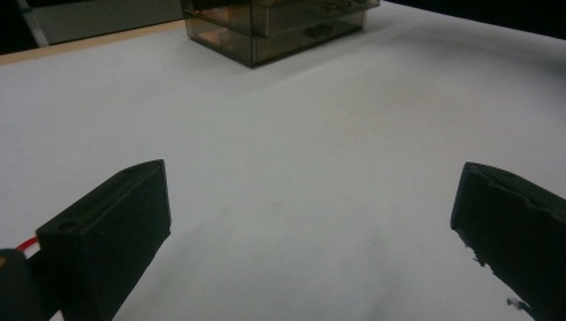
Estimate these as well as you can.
* **range the point at (x=315, y=127) to the point at (x=551, y=261) (cm):** 19.1
* **camera range to the point at (x=397, y=86) (cm):** 31.0
* **box position in the image:** (x=280, y=27)
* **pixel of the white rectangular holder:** No white rectangular holder in this image.
